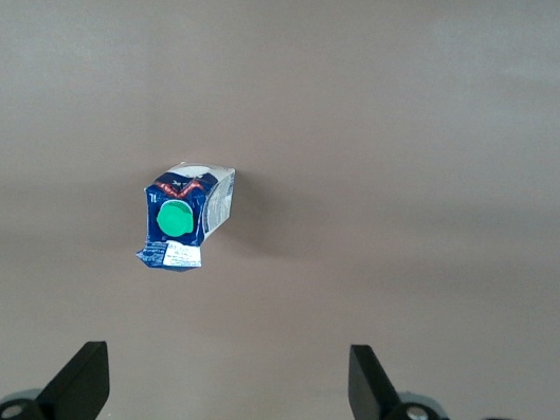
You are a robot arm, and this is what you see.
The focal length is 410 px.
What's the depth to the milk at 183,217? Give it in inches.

Its depth is about 14.6 inches.

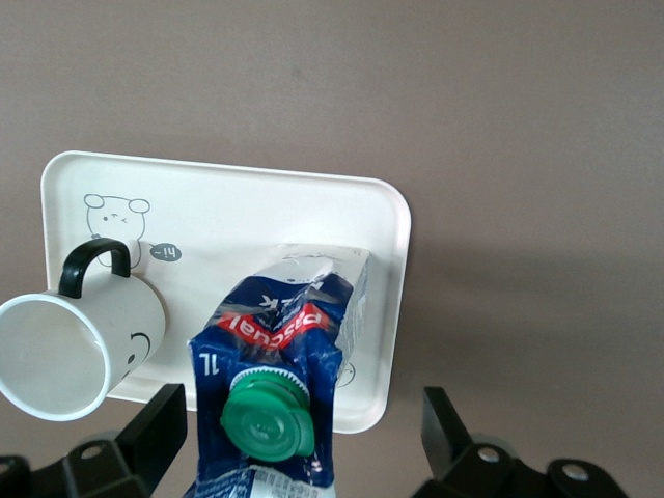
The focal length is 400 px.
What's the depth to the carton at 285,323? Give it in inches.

Its depth is about 7.3 inches.

